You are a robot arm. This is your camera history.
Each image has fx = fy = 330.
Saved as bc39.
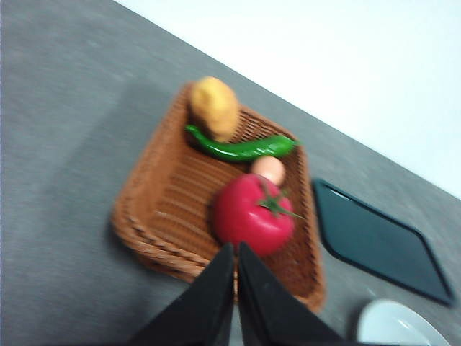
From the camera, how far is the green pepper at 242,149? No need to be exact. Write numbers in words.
Seventeen inches
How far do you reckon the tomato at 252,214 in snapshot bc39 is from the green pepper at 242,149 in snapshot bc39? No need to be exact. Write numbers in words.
Six inches
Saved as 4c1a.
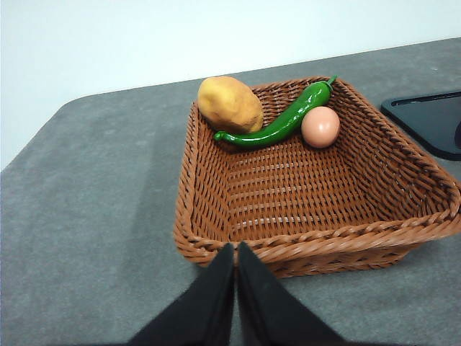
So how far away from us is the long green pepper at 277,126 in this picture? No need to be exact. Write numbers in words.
Fifteen inches
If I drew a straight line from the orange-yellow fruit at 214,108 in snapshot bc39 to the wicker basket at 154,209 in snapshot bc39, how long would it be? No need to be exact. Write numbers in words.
Five inches
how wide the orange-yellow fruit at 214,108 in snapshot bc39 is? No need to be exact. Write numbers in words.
Three inches
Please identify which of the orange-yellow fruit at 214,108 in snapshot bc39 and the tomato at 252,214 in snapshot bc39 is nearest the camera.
The tomato
